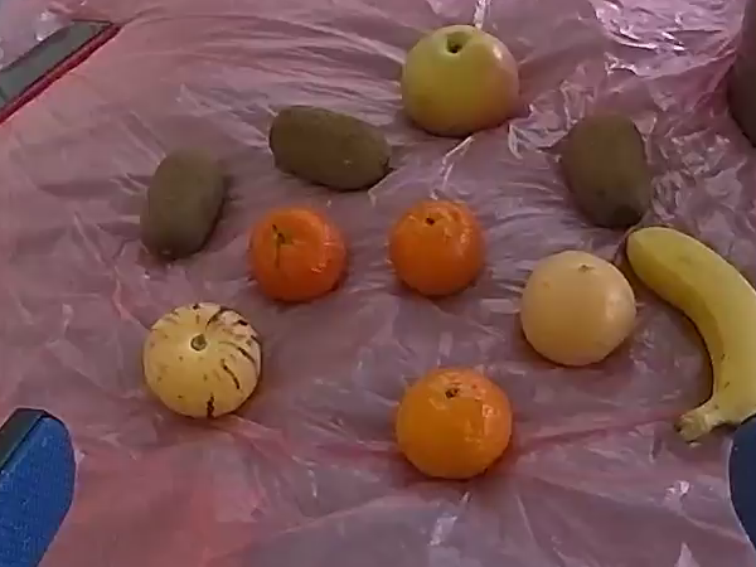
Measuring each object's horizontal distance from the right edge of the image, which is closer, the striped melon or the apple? the apple
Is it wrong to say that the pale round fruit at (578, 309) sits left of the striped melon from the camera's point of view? yes
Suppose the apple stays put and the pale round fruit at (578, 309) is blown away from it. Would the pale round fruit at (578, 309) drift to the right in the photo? yes
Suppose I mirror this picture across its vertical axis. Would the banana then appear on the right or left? left
